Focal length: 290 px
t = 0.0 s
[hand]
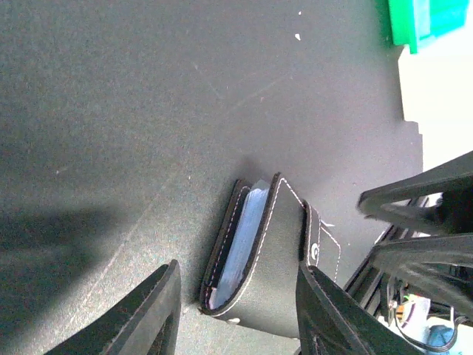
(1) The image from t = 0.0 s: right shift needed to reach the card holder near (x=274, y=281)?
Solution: yes
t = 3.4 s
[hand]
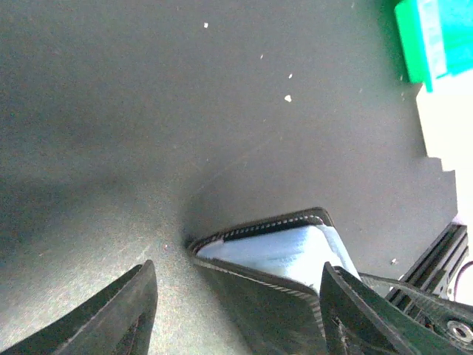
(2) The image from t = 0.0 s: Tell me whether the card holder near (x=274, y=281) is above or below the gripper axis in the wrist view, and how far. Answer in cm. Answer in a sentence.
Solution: You need 4.1 centimetres down.
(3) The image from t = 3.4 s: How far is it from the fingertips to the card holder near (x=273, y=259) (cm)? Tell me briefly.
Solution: Approximately 3.1 centimetres.
